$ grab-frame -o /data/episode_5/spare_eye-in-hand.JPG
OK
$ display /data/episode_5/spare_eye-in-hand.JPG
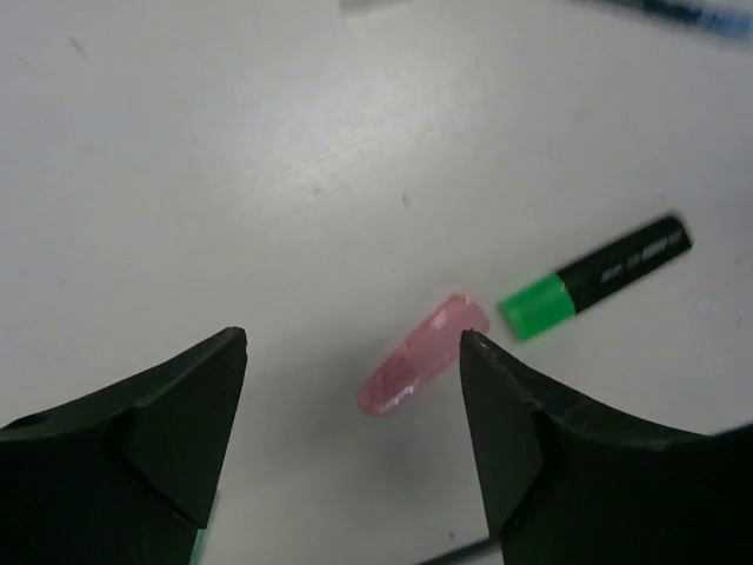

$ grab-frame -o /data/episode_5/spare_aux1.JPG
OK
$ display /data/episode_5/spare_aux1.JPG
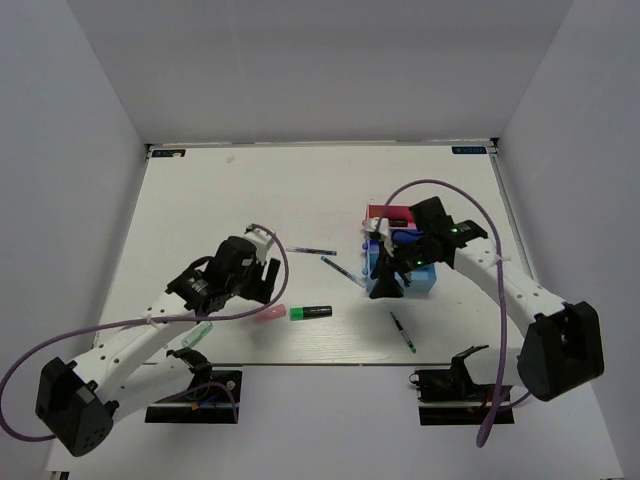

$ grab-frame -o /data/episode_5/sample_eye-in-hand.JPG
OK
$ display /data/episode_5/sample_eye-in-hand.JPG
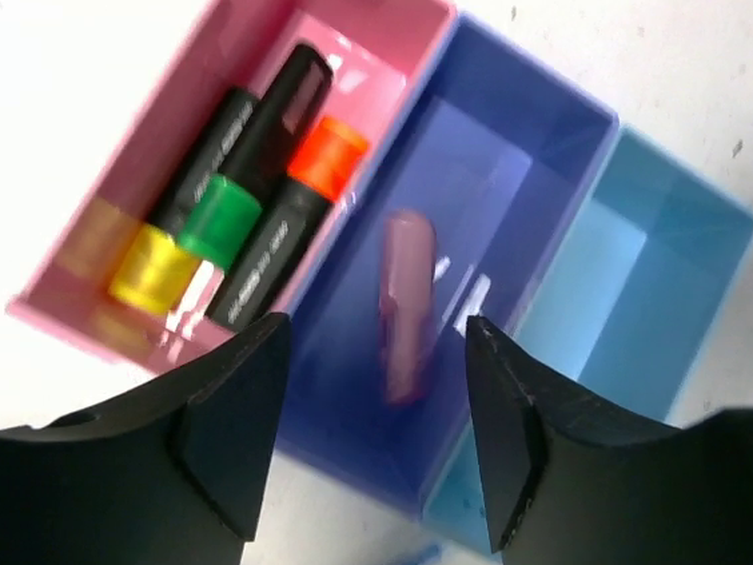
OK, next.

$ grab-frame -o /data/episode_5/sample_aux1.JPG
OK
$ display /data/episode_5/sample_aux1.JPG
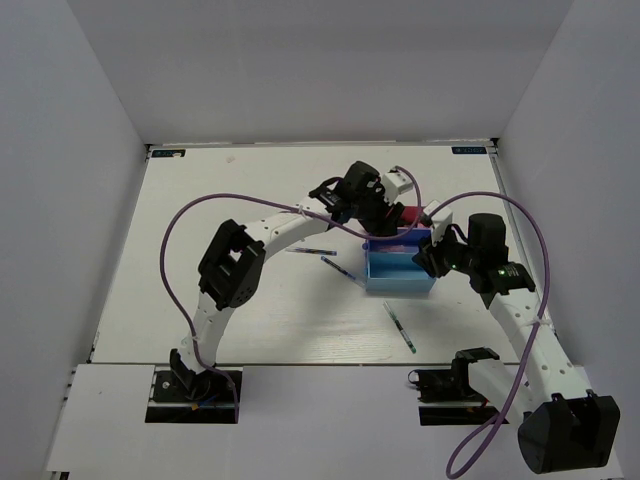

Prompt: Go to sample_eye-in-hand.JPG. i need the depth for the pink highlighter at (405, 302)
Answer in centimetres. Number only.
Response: 23.0

